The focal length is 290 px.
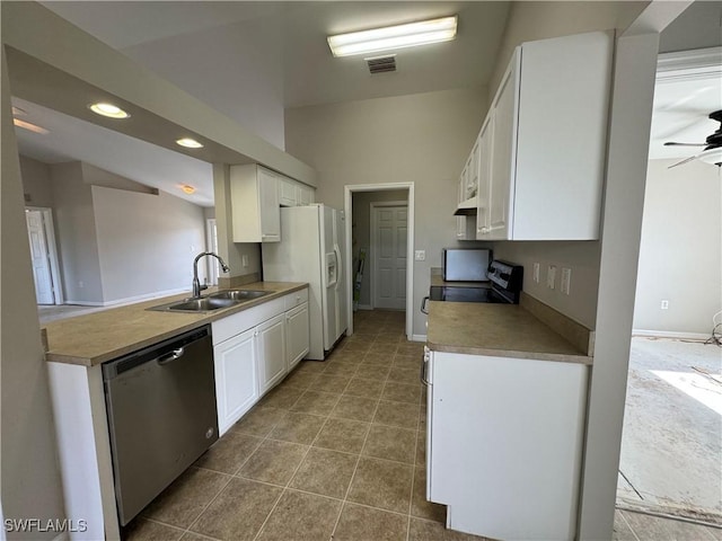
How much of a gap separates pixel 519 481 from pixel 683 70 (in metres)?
1.89

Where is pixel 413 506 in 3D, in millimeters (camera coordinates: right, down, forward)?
(268, 1205, 1467)

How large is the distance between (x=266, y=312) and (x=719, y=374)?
4306mm

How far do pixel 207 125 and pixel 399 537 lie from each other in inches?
106

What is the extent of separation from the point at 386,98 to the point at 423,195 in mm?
1337

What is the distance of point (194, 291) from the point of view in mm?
2383

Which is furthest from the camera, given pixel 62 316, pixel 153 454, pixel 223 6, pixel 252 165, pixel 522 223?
pixel 62 316

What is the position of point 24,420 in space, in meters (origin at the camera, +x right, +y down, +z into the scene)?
(-1.33, 0.60, 1.14)

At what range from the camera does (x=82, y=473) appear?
123cm

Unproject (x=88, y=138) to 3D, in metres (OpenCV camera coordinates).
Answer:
(-4.69, -2.28, 4.95)

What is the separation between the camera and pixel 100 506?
1.23 meters

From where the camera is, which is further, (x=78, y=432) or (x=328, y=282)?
(x=328, y=282)

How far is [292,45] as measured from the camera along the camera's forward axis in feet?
8.82

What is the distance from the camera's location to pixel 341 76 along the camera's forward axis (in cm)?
324

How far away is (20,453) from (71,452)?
154 millimetres

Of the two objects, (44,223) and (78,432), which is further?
(44,223)

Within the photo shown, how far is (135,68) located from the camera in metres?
1.52

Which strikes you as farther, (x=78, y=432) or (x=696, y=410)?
(x=696, y=410)

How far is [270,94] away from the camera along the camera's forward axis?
3406mm

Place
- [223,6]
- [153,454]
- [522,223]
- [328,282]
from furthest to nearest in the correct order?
[328,282] → [223,6] → [153,454] → [522,223]

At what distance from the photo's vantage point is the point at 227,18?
2.18 meters

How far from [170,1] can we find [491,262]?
338 centimetres

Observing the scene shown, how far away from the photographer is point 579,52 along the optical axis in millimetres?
1048
